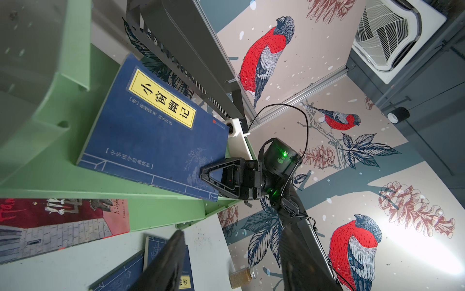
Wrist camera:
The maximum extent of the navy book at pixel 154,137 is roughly 18.3 centimeters.
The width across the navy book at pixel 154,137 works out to 11.9 centimeters.
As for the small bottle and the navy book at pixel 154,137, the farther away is the small bottle.
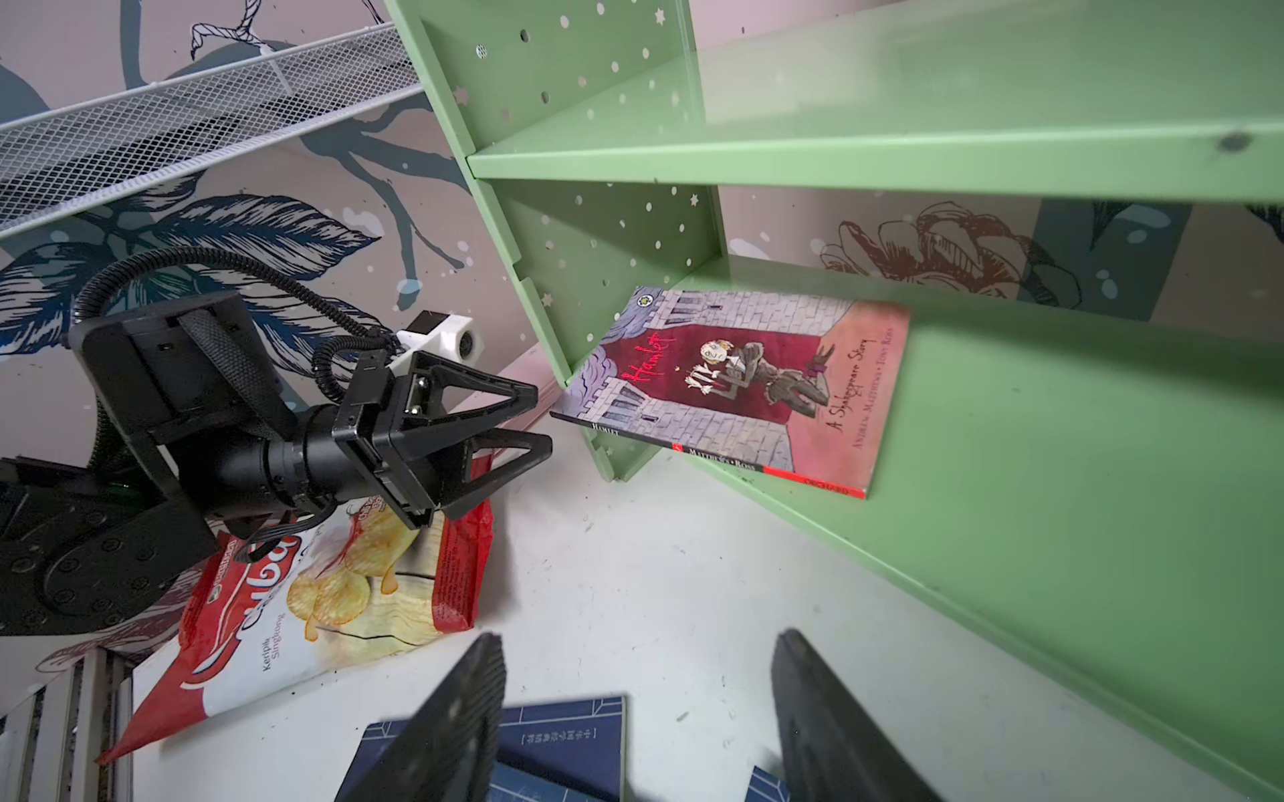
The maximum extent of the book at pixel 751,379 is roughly 19.5 centimeters.
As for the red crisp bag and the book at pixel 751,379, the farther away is the red crisp bag.
